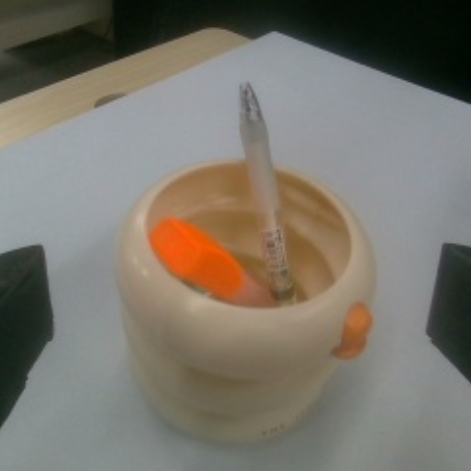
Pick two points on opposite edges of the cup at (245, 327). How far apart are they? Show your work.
Real size ≈ 11.9 cm
Edges: (245, 169), (245, 440)
Apparent size = 440 - 169 = 271 px
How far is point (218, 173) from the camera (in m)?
0.19
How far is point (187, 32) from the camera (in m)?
1.29
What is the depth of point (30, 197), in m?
0.31
